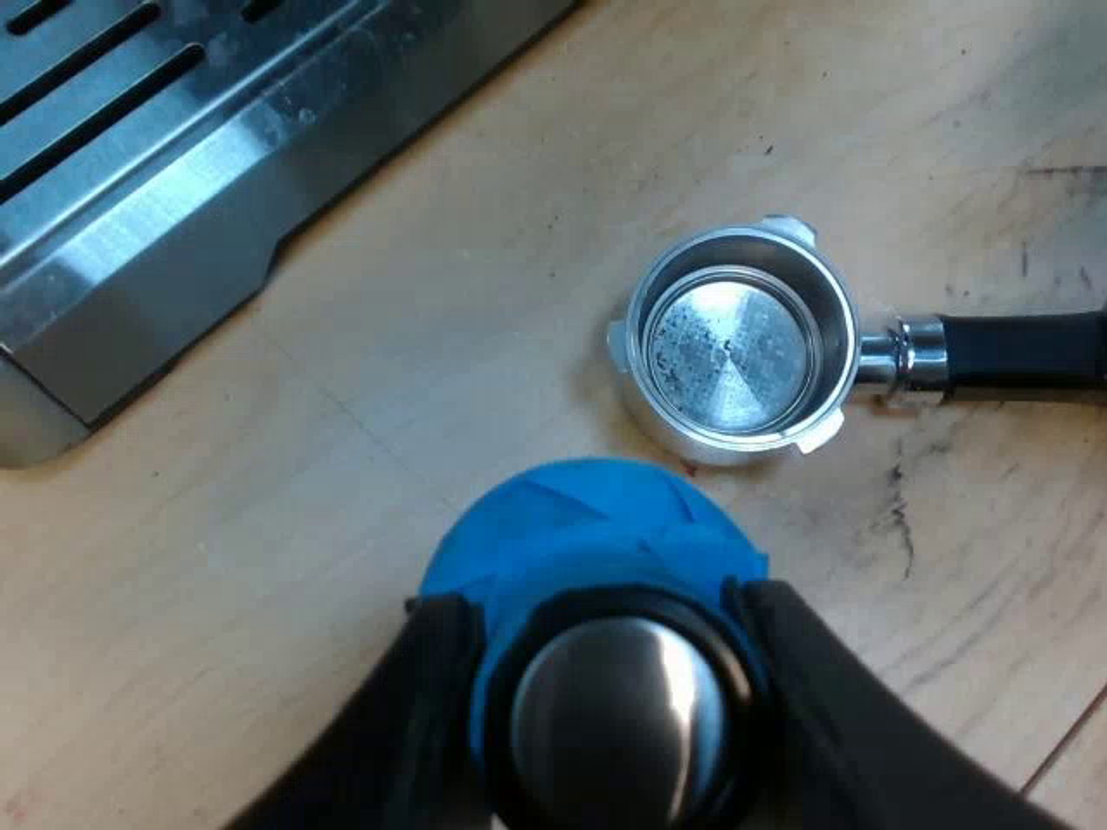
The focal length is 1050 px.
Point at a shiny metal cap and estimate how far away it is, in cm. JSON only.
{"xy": [620, 725], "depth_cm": 8.9}
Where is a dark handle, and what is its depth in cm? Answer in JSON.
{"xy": [1005, 358], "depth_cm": 28.5}
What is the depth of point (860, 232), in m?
0.319
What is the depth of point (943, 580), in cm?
29.3
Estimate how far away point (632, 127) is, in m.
0.319
